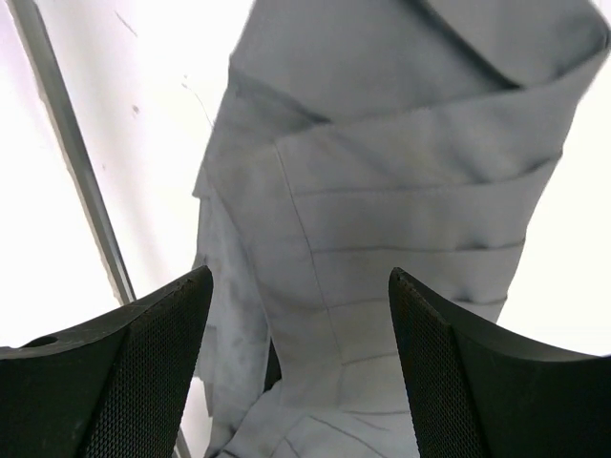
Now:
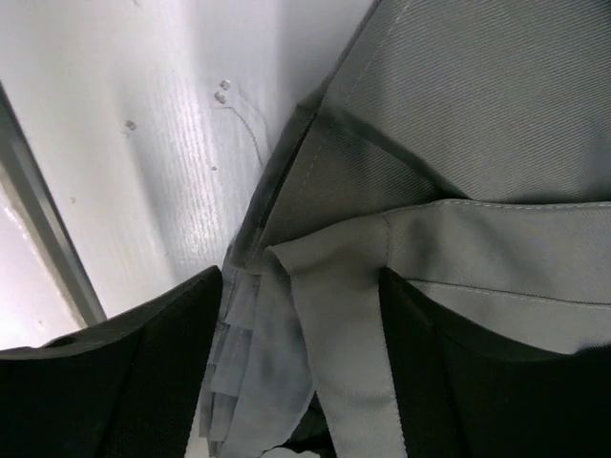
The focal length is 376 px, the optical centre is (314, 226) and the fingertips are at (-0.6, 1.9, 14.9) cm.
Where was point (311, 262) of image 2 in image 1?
[237, 189]
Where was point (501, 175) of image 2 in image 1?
[349, 101]
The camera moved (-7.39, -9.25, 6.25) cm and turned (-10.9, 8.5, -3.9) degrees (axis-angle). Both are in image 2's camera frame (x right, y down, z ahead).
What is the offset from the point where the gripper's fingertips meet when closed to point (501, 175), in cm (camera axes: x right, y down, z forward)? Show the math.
In image 1: (349, 101)
Lens distortion: small
Without the rotation = (349, 101) rotated by (10.9, -8.5, 3.9) degrees = (305, 17)
Parallax in x = 305 - 501 = -196 px
Pixels from centre = 305 - 314 = -9 px
Depth = (focal length × move right - pixels from centre × move ahead) / parallax = (376 × (-7.39) - (-9) × 6.25) / (-196) = (-2778.64 - (-56.25)) / (-196) = -2722.39 / (-196) = 13.9 cm
Right of the camera = (x - centre x) × depth / focal length = (501 - 314) × 13.9 / 376 = 6.9 cm
Down from the camera = (y - centre y) × depth / focal length = (175 - 226) × 13.9 / 376 = -1.9 cm
From the fingertips = (right, down, depth) - fingertips = (6.9, -1.9, 13.9) - (-0.6, 1.9, 14.9) = (7.5, -3.8, -1.0) cm
Between the fingers? no
